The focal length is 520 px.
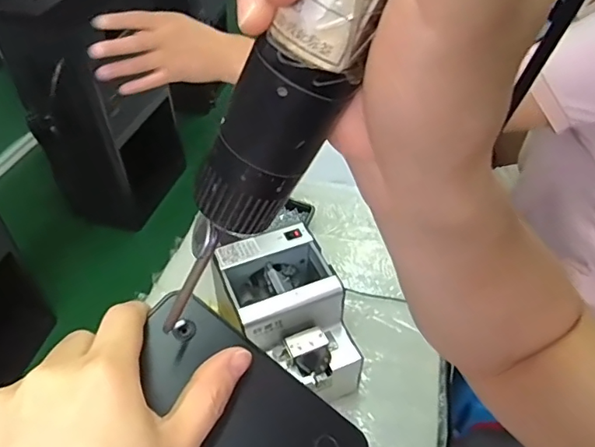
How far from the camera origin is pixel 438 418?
24.32 inches

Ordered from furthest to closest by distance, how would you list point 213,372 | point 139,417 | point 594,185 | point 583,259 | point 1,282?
1. point 583,259
2. point 594,185
3. point 1,282
4. point 213,372
5. point 139,417

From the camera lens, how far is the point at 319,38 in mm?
141

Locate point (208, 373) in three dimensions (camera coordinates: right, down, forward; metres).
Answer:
(-0.042, 0.070, 0.245)

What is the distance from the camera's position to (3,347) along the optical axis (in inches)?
27.50

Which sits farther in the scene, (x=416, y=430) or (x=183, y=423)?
(x=416, y=430)

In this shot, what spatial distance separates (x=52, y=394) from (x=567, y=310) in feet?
0.90

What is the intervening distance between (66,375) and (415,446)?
1.682ft

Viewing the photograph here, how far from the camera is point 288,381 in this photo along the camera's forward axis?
26.8 cm

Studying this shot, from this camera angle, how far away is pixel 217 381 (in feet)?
0.80

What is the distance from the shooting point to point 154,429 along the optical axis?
0.22m

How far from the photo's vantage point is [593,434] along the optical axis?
277 mm

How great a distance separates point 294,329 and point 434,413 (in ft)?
0.64

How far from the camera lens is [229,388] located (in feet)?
0.82

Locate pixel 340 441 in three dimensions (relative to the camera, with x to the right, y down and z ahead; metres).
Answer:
(0.021, 0.108, 0.259)

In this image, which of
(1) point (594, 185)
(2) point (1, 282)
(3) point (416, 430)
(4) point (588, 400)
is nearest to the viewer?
(4) point (588, 400)

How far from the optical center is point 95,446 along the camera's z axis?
19.6 cm

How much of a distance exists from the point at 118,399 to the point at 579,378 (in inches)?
9.59

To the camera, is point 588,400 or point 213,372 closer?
point 213,372

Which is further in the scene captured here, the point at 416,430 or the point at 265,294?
the point at 265,294

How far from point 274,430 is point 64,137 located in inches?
21.58

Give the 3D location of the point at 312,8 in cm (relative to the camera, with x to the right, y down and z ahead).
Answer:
(0.4, -5.7, 13.8)

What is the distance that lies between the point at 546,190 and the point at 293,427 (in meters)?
0.73
